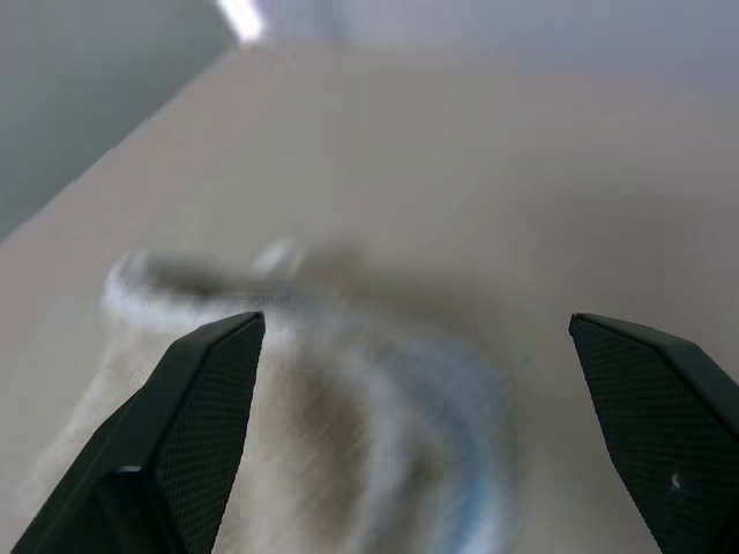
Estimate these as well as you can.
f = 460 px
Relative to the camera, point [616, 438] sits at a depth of 3 in.
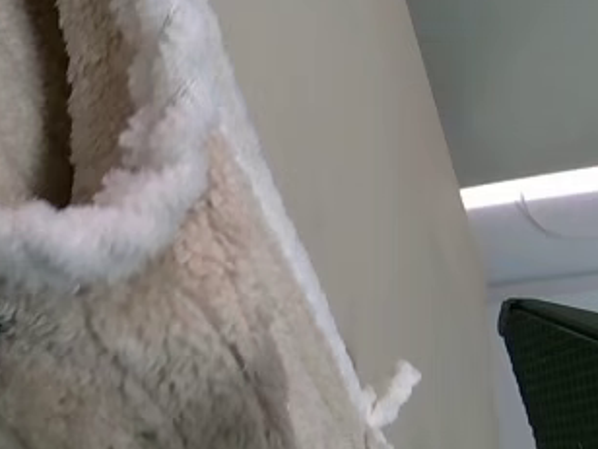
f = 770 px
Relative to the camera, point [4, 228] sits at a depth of 3 in.
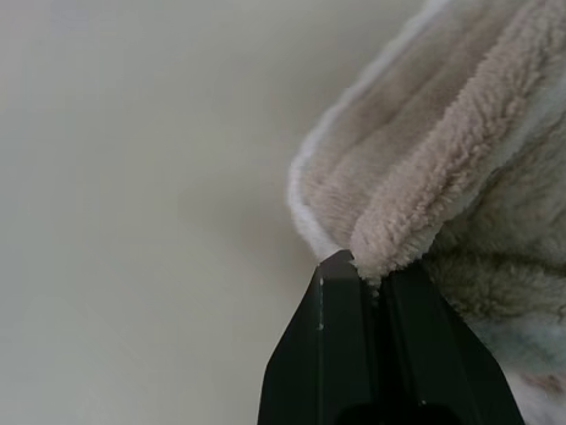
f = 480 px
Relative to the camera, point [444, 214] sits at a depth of 3 in.
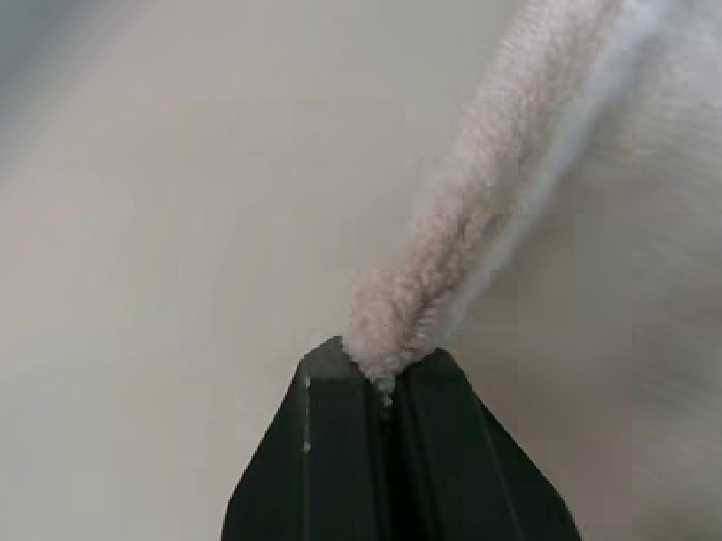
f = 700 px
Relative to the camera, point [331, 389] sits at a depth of 3 in.
